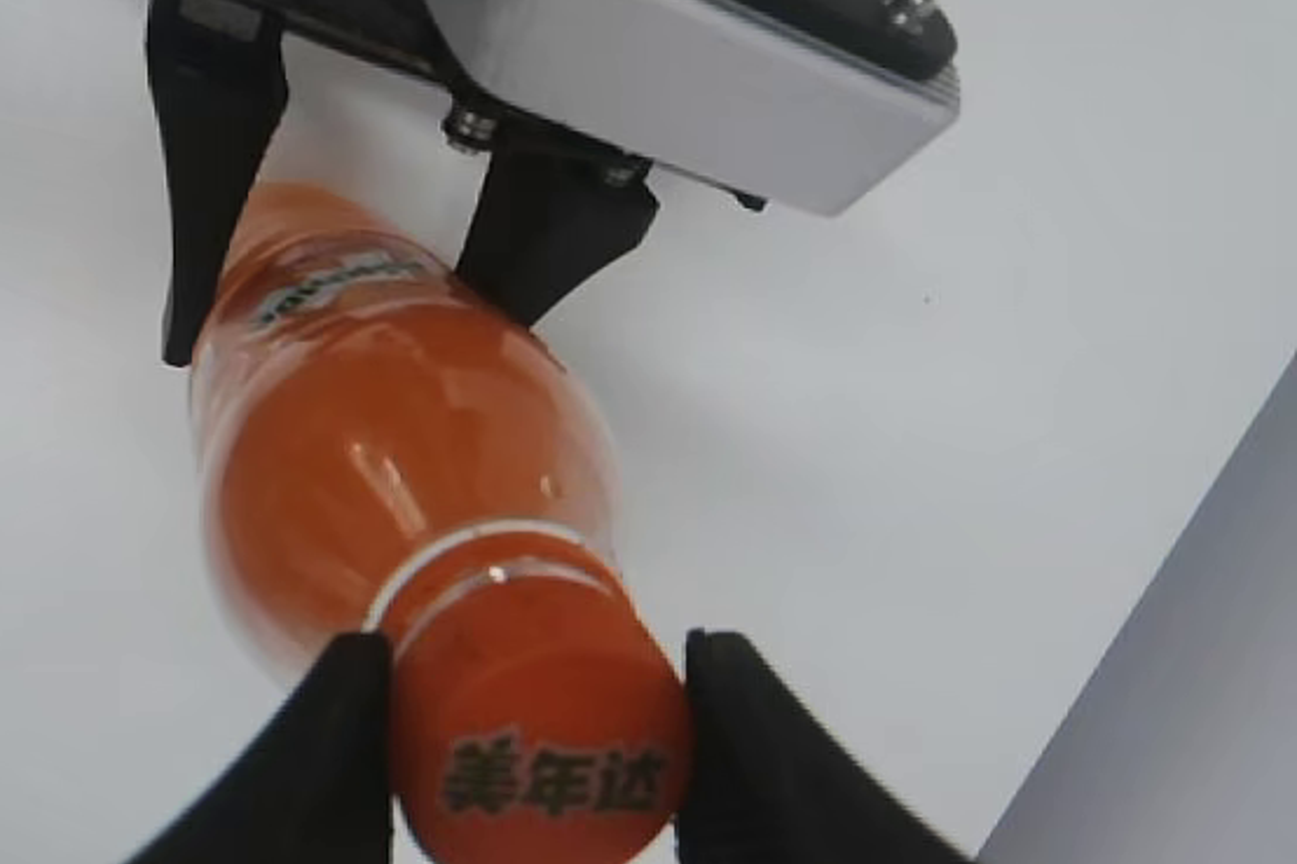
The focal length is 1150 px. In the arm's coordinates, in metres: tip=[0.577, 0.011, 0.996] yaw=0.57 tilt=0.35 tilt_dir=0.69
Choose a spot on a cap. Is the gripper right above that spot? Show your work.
Cap: pixel (537, 750)
Where the gripper would land: (541, 727)
Gap right in the image ≈ -0.006 m
Gap up in the image ≈ 0.007 m, after correcting for the viewing angle (in raw pixels, the point is below the landing spot)
Image right, in the arm's axes = (cos(yaw), sin(yaw)) = (cos(0.57), sin(0.57)) = (0.842, 0.540)
Image up, in the arm's axes = (-sin(yaw), cos(yaw)) = (-0.540, 0.842)
Move = gap right × image right + gap up × image up = -0.006 × (0.842, 0.540) + 0.007 × (-0.540, 0.842) = (-0.009, 0.003) m
New position = tip + move = (0.577, 0.011) + (-0.009, 0.003) = (0.568, 0.014) m
Distance to move = √((-0.009)² + 0.003²) = 0.009 m
Lined up (within 0.02 m)? 0.009 < 0.02, so yes
